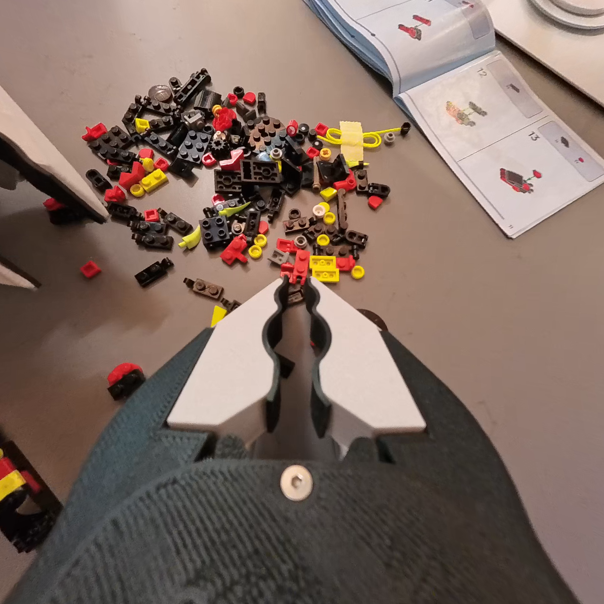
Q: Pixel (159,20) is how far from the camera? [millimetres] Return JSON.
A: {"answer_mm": 207}
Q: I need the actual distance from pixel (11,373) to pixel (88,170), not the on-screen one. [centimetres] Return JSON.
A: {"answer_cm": 12.6}
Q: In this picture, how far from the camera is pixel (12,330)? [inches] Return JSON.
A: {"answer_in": 5.6}
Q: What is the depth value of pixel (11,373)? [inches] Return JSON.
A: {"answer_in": 5.4}
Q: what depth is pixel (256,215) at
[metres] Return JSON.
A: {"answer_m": 0.165}
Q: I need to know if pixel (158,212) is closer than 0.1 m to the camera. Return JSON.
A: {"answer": false}
